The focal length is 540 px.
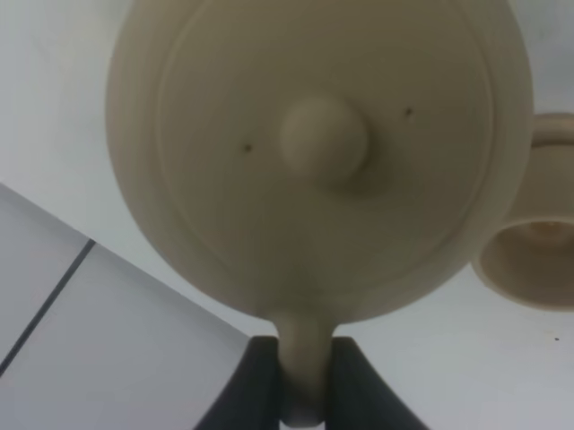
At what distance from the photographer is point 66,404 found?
0.355 meters

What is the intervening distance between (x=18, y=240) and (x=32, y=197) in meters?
0.030

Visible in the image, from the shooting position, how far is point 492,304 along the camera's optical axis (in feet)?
0.950

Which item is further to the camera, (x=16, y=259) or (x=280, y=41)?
(x=16, y=259)

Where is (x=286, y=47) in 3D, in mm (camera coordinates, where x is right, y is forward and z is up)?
(0, 97, 29)

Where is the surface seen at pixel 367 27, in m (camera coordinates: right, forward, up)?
(0.014, 0.096, 0.032)

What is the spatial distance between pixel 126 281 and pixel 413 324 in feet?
0.644

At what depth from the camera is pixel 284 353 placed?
105 millimetres

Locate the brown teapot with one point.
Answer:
(314,151)

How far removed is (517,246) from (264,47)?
17.2 centimetres

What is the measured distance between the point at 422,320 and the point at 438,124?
0.240 meters

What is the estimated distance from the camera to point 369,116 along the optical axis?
101 millimetres

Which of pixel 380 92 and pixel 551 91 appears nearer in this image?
pixel 380 92

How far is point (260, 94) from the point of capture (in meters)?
0.100

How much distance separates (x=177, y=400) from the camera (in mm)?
390

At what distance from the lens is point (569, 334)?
0.288 m

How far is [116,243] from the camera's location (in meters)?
0.370

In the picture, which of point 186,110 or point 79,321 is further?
point 79,321
